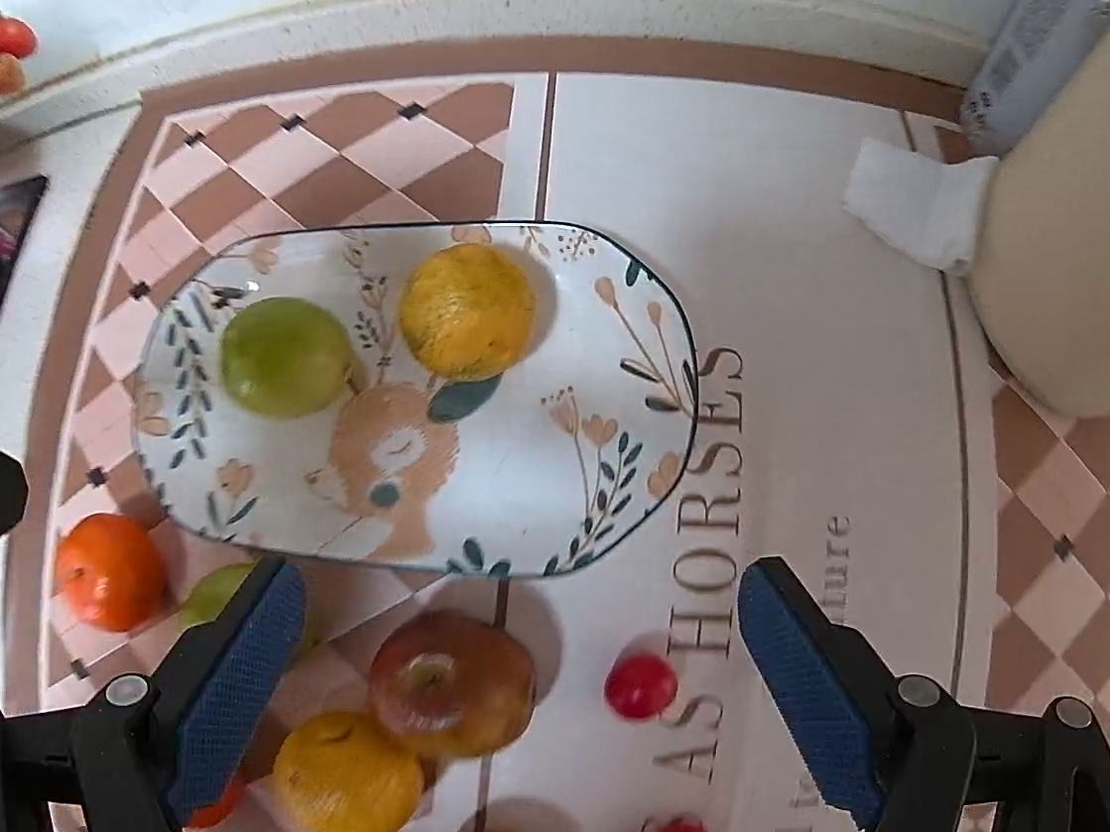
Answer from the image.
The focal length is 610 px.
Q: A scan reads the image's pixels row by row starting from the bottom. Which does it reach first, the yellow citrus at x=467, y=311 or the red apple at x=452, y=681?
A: the red apple
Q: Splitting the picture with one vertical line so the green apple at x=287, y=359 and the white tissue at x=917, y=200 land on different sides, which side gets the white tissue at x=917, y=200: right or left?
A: right
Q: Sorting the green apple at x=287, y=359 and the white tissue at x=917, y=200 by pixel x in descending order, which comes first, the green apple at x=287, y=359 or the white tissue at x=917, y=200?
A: the white tissue
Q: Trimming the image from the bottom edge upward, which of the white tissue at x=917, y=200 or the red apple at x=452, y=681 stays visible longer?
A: the white tissue
